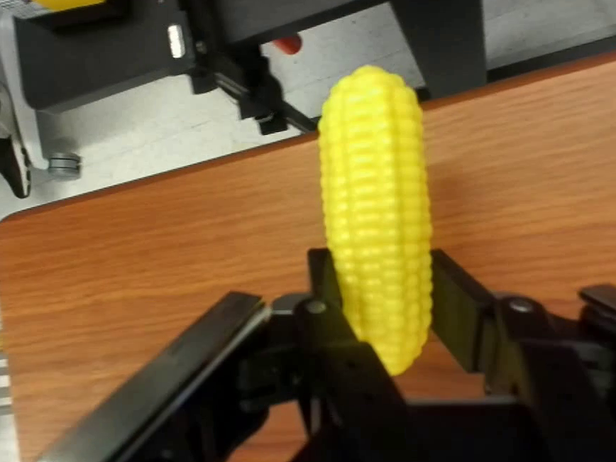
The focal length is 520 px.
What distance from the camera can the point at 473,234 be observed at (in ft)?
0.736

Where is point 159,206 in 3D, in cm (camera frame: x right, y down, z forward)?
(-8.0, -1.3, 27.6)

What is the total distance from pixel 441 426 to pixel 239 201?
0.612 feet

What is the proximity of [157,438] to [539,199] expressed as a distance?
18.3 cm

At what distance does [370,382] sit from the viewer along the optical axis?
9.3 cm

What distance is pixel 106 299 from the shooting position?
287mm

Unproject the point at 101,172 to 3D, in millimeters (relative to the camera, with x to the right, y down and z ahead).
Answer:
(-483, -137, 1208)

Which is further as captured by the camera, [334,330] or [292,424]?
[292,424]

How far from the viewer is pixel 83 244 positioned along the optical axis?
293 millimetres

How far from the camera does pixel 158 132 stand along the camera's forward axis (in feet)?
3.799

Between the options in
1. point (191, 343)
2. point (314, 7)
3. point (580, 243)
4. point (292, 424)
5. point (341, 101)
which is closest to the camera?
point (191, 343)

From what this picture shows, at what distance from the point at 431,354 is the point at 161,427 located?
0.166 m

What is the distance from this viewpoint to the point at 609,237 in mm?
208

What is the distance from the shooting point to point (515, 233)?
0.718ft

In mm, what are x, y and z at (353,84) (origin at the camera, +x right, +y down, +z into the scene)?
(13, -44, 154)

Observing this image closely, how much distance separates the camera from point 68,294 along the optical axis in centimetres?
29.6

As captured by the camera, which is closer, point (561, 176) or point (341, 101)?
point (341, 101)

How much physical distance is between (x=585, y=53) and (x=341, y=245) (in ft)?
2.835

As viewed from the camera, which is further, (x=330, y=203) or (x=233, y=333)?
(x=330, y=203)

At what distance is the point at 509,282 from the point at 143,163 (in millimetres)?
1069

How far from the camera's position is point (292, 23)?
0.996 feet

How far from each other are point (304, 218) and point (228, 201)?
0.138 feet

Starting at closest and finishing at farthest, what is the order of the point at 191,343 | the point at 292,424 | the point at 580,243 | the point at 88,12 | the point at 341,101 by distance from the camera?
the point at 191,343
the point at 341,101
the point at 580,243
the point at 292,424
the point at 88,12
